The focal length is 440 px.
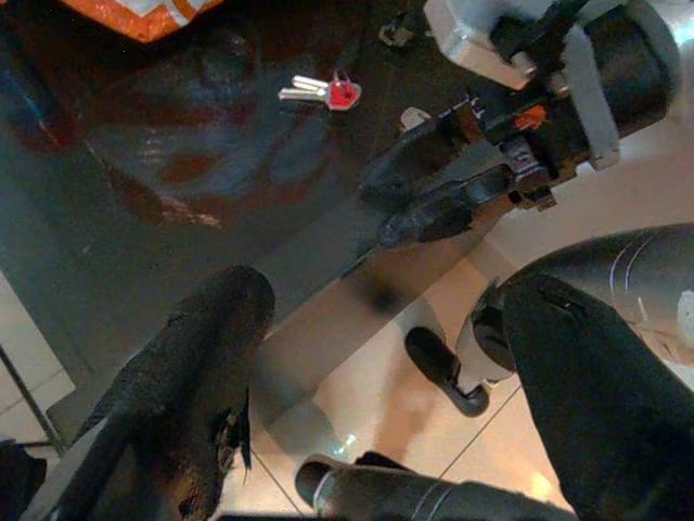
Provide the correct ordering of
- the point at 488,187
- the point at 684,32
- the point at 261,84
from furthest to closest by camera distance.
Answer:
the point at 261,84 > the point at 488,187 > the point at 684,32

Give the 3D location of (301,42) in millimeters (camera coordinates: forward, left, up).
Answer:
(318, 32, 163)

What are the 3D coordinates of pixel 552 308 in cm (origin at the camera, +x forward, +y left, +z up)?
(8.2, -3.9, -0.8)

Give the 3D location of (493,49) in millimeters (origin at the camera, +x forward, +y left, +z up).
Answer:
(146, -50, 73)

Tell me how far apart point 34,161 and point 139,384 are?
0.270 m

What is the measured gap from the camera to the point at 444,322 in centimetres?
82.2

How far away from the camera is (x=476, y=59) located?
0.490 ft

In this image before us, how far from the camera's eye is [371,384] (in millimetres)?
770

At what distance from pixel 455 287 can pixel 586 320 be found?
791 mm

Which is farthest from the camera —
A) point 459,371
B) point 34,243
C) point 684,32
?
point 459,371

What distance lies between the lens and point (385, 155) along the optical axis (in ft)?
0.869

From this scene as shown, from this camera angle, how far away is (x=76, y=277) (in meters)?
0.244

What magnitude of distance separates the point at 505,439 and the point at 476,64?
75.8cm

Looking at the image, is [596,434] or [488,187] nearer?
[596,434]

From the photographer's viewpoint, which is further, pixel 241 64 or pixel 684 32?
pixel 241 64

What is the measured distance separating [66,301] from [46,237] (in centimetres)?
4.2

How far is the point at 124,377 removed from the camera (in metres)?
0.063

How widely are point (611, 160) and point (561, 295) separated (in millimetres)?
119

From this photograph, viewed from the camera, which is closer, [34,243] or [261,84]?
[34,243]

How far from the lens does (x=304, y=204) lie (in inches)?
10.82

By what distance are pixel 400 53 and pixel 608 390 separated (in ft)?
1.020

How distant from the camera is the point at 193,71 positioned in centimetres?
29.9

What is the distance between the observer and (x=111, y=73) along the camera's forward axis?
0.950 ft
